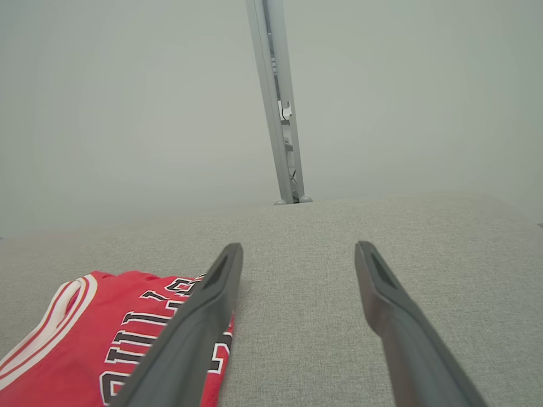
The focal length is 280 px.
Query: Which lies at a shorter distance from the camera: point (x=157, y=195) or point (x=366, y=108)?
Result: Point (x=366, y=108) is closer to the camera.
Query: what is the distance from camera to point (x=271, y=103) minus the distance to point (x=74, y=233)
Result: Point (x=271, y=103) is farther by 15.4 cm.
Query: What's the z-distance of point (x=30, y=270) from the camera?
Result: It's about 44.5 cm away.
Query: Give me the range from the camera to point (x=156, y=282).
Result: The depth is 31.0 cm.
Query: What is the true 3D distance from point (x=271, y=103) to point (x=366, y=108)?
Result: That's roughly 23.3 cm.
